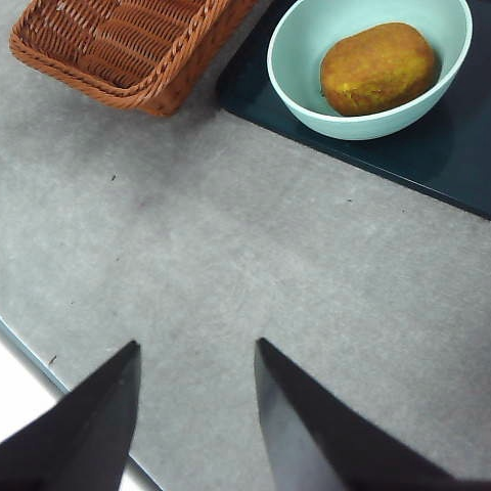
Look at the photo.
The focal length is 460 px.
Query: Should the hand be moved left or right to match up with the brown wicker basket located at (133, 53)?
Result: Left.
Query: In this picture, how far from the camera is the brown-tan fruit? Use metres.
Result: 0.293 metres.
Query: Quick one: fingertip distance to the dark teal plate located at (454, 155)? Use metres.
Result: 0.256 metres.
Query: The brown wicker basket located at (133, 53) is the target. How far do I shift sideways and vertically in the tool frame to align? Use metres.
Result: Left 0.058 metres, up 0.082 metres.
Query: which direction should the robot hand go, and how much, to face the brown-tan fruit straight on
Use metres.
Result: Right 0.117 metres, up 0.071 metres.
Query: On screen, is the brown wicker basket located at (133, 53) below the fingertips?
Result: No.
